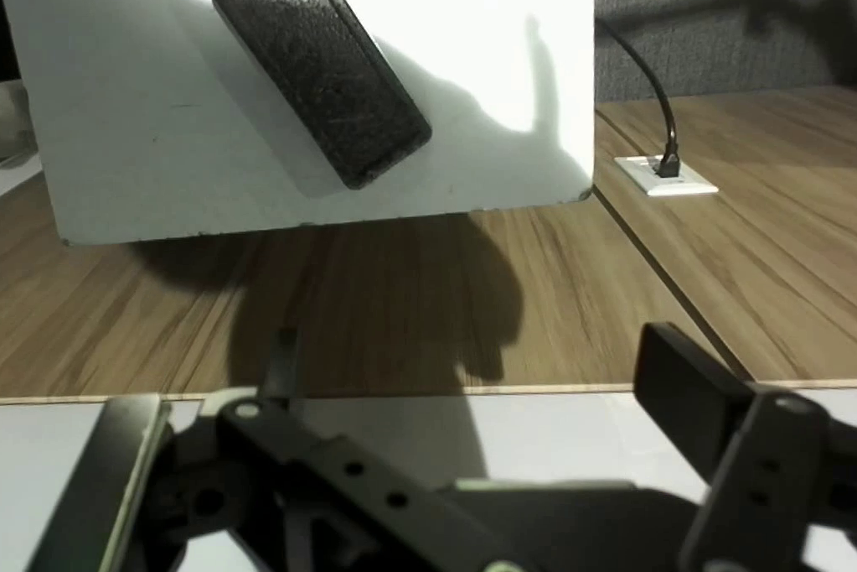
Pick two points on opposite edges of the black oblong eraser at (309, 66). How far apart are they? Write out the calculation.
Actual span ≈ 5.0 cm
Edge pixels: (279, 89), (362, 28)
Span in the image = √((362 - 279)² + (89 - 28)²) = 103 px
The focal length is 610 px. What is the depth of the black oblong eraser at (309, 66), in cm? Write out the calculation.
Distance from the camera = focal length · actual span / span in the image = 610 · 5.0 / 103 = 29.6 cm
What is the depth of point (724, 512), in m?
0.080
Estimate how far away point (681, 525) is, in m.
0.087
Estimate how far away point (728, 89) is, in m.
1.184
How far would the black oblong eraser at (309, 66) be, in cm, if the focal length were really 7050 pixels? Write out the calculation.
Distance from the camera = focal length · actual span / span in the image = 7050 · 5.0 / 103 = 342.2 cm
